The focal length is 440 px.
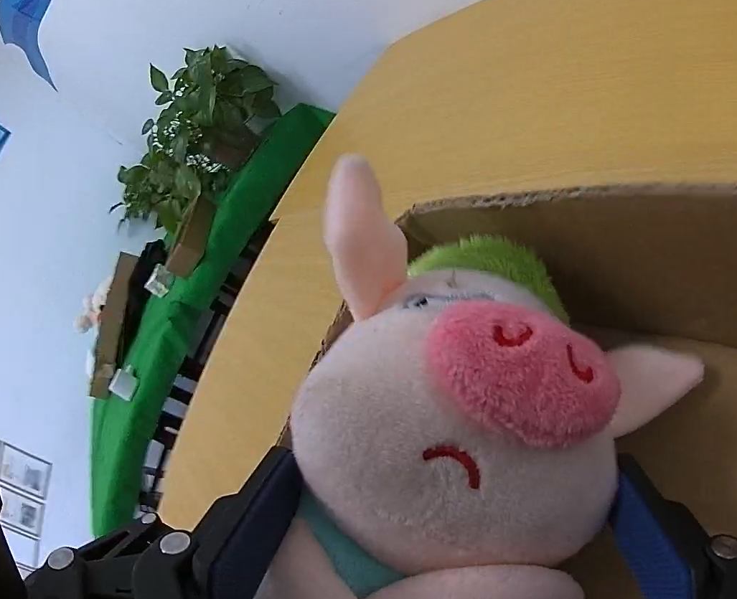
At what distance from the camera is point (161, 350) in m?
0.863

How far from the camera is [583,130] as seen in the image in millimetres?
244

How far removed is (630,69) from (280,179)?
33.81 inches

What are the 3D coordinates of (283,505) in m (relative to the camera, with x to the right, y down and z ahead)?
(-0.022, 0.048, 0.095)

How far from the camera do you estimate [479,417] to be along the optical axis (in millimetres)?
86

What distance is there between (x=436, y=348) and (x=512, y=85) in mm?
328

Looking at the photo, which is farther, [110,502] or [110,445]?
[110,445]

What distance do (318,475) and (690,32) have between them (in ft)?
1.152

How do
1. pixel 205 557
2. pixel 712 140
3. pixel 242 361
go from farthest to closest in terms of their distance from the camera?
pixel 242 361
pixel 712 140
pixel 205 557

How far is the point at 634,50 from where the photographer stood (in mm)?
244

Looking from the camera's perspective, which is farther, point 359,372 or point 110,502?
point 110,502

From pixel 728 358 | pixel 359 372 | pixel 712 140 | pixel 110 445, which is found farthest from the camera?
pixel 110 445

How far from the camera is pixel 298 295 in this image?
0.421m

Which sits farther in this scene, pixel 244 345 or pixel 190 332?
pixel 190 332

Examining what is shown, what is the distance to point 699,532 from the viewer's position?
0.061 meters

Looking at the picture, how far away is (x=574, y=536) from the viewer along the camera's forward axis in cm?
8.2

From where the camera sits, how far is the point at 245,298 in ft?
1.761

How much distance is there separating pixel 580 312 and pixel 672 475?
77 mm

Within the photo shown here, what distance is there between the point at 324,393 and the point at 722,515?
132 millimetres

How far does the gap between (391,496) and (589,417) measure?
0.047 m

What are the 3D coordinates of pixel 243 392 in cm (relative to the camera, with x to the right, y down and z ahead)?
(-12.5, 8.9, 41.7)

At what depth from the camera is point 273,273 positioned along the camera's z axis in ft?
1.647

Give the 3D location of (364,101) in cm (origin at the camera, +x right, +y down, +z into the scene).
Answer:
(-1.4, -29.0, 60.3)
